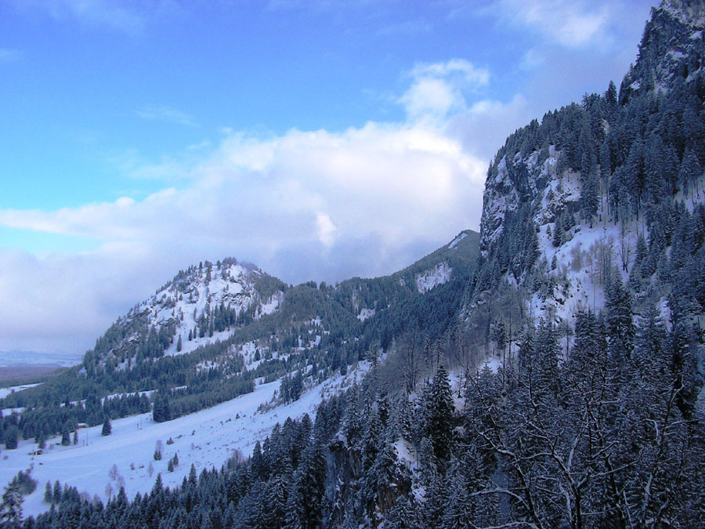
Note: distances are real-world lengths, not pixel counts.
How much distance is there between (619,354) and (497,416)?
191 ft

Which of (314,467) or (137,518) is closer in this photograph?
(314,467)

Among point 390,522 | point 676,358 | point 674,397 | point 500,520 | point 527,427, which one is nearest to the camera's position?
point 674,397

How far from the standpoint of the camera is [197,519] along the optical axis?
69.9 m

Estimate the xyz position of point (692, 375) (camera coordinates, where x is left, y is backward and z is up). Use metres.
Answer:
(-39.92, -47.25, -12.98)

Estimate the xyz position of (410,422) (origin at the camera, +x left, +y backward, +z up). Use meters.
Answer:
(-8.62, -59.34, -23.36)

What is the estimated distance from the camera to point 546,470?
10.4 metres

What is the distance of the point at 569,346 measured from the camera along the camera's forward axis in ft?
229

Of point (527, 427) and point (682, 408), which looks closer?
point (527, 427)

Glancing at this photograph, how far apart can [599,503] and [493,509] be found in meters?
13.4

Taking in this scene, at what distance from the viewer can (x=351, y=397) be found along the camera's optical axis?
225 ft

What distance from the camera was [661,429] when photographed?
7.35 meters

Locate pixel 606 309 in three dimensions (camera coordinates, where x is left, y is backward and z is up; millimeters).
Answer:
(-46204, -73062, -8258)

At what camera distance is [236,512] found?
66.3m

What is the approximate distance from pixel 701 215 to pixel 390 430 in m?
65.2

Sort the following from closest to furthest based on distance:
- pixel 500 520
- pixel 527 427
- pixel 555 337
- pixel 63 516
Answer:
pixel 527 427
pixel 500 520
pixel 555 337
pixel 63 516

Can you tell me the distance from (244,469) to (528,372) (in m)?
82.9

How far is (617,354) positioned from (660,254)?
94.5 ft

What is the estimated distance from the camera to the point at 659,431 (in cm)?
717

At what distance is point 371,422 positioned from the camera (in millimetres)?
56656

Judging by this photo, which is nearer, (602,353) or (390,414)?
(602,353)

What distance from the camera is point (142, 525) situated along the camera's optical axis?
72.1 m

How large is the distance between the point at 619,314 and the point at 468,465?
3799cm
